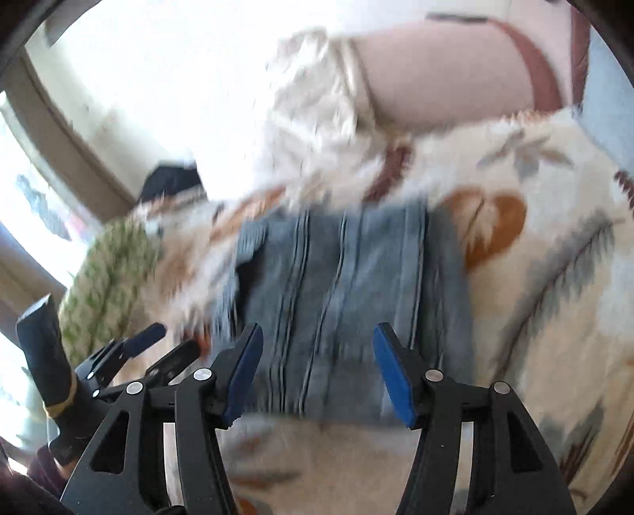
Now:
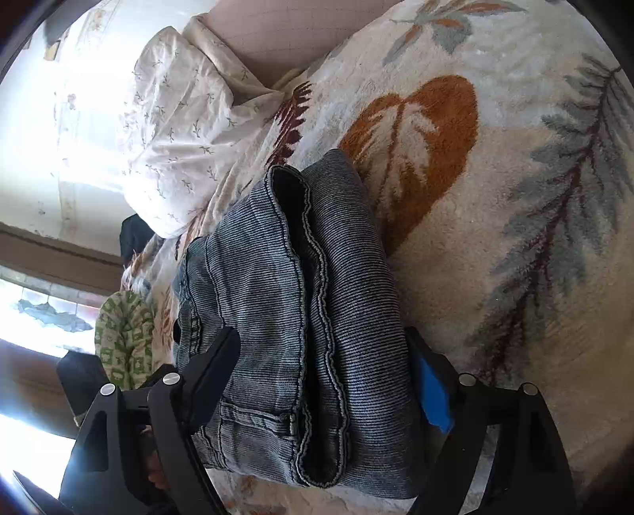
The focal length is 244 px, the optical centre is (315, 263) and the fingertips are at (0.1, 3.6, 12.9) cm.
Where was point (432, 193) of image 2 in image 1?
[489, 254]
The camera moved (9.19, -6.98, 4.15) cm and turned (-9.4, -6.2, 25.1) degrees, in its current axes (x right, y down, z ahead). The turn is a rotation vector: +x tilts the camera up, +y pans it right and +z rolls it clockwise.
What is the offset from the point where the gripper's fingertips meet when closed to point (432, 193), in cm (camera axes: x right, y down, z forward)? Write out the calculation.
In image 1: (489, 254)
Lens distortion: too large to triangulate
Depth by eye ~ 11.1 cm
Right of the camera ~ 6.0 cm
Down from the camera ~ -3.6 cm
From the fingertips = (right, down, depth) - fingertips = (6.0, -3.6, 11.1) - (0.1, 3.6, 12.9) = (5.9, -7.2, -1.8) cm
Between the fingers? no
